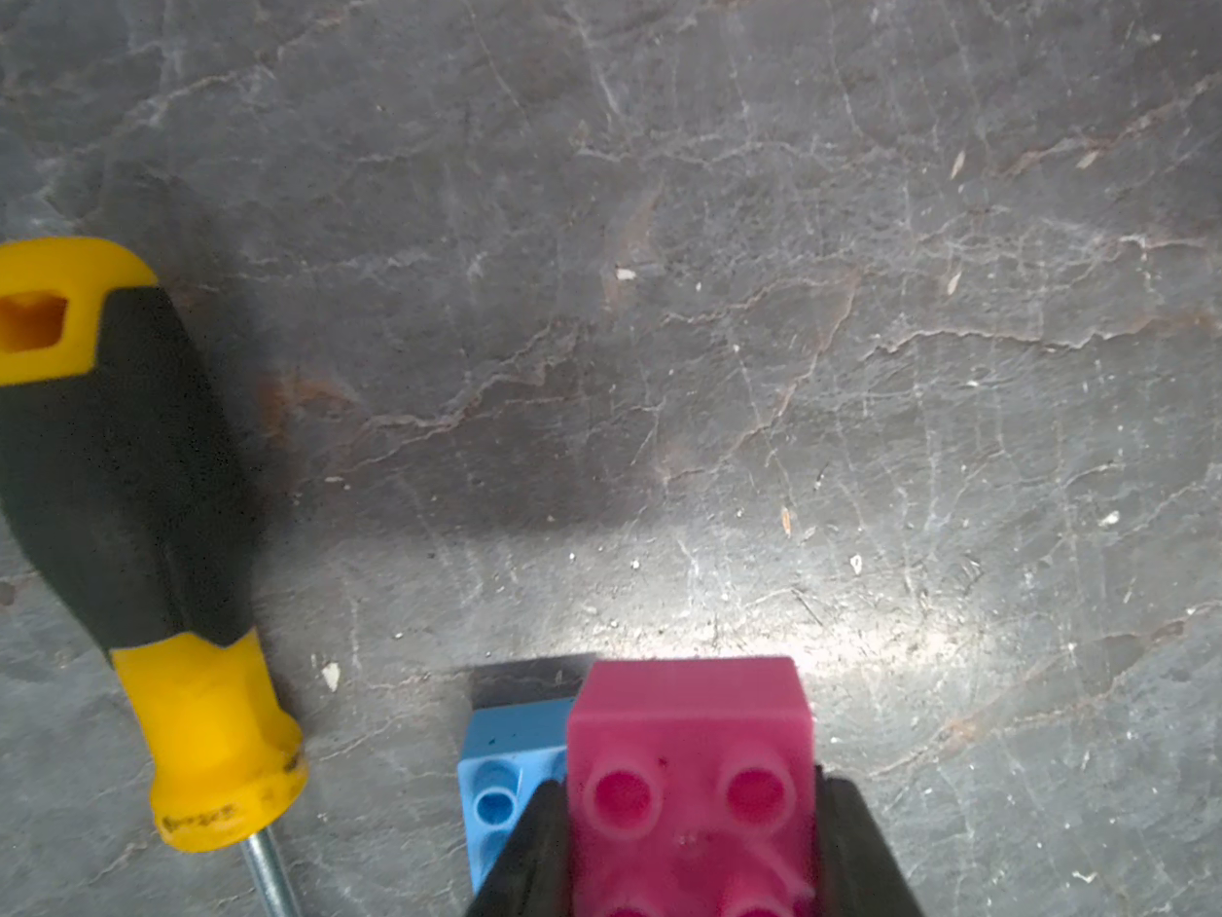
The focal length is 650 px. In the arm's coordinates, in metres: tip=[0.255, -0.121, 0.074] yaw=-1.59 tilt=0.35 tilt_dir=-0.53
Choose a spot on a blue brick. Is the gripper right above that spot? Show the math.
Blue brick: at (519, 736)
Going straight down, the gripper lands at: (687, 829)
Offset right in the picture ≈ -0.028 m
Offset up in the picture ≈ -0.015 m (as if seen from straight overhead; perspective puts the point's pixel above the landing spot)
Picture right, in the arm's axes = (cos(yaw), sin(yaw)) = (cos(-1.59), sin(-1.59)) = (-0.019, -1.000)
Picture up, in the arm's axes = (-sin(yaw), cos(yaw)) = (1.000, -0.019)
Move = offset right × picture right + offset up × picture up = -0.028 × (-0.019, -1.000) + (-0.015) × (1.000, -0.019) = (-0.014, 0.028) m
Target = tip + move = (0.255, -0.121) + (-0.014, 0.028) = (0.241, -0.093) m
Length of the move = √((-0.014)² + 0.028²) = 0.031 m
Lined up (within 0.02 m)? 0.031 ≥ 0.02, so no
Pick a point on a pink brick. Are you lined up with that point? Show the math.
Pink brick: at (688, 736)
Going straight down, the gripper lands at: (687, 829)
Offset right in the picture ≈ -0.001 m
Offset up in the picture ≈ 0.020 m
Picture right, in the arm's axes = (cos(yaw), sin(yaw)) = (cos(-1.59), sin(-1.59)) = (-0.019, -1.000)
Picture up, in the arm's axes = (-sin(yaw), cos(yaw)) = (1.000, -0.019)
Move = offset right × picture right + offset up × picture up = -0.001 × (-0.019, -1.000) + 0.020 × (1.000, -0.019) = (0.020, 0.001) m
Target = tip + move = (0.255, -0.121) + (0.020, 0.001) = (0.275, -0.120) m
Length of the move = √(0.020² + 0.001²) = 0.02002 m
Lined up (within 0.02 m)? 0.02002 ≥ 0.02, so no
